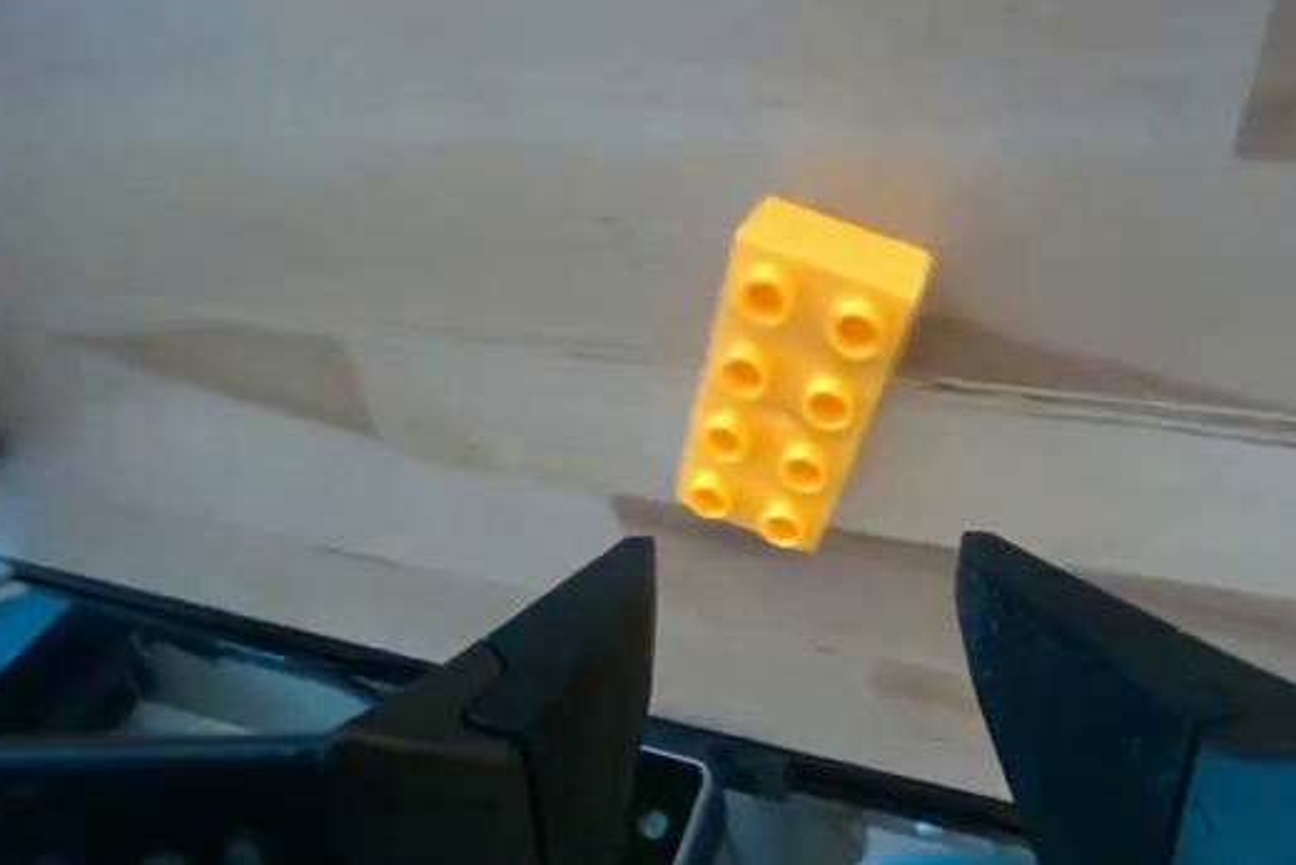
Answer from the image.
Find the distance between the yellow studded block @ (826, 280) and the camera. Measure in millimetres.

137 mm

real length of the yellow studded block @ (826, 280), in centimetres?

6.4 cm

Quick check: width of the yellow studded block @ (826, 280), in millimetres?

32 mm

